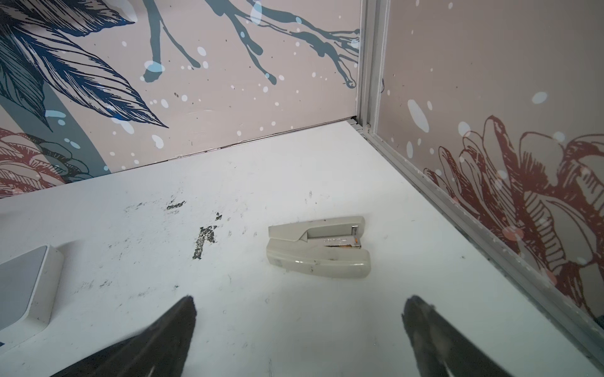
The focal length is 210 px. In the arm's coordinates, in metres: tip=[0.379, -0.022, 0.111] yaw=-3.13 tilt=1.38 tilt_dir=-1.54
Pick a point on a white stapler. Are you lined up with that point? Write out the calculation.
White stapler: at (315, 248)
Where the gripper would land if lowered straight down: (310, 374)
Error right in the picture ≈ 0.011 m
Error up in the picture ≈ 0.083 m
Picture right, in the arm's axes = (cos(yaw), sin(yaw)) = (cos(-3.13), sin(-3.13)) = (-1.000, -0.012)
Picture up, in the arm's axes = (-sin(yaw), cos(yaw)) = (0.012, -1.000)
Move = error right × picture right + error up × picture up = 0.011 × (-1.000, -0.012) + 0.083 × (0.012, -1.000) = (-0.010, -0.083) m
Target = tip + move = (0.379, -0.022) + (-0.010, -0.083) = (0.369, -0.105) m
Distance to move = √((-0.010)² + (-0.083)²) = 0.084 m
Lined up (within 0.02 m)? 0.084 ≥ 0.02, so no
